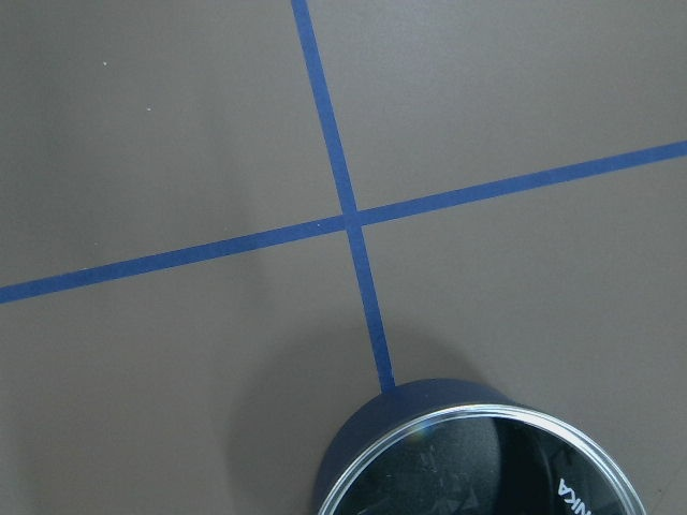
Operator: Let me know the depth of the surface at 370,90.
Robot: 33.3cm
Operator: depth from camera for the surface at 52,71
Robot: 32.0cm
Operator: Give me the range from the camera to the surface at 91,217.
Robot: 32.0cm
Operator: I'd like the distance from the camera to the surface at 516,493.
Robot: 32.0cm
Operator: At what distance from the camera does the surface at 60,234 appear?
Robot: 31.8cm
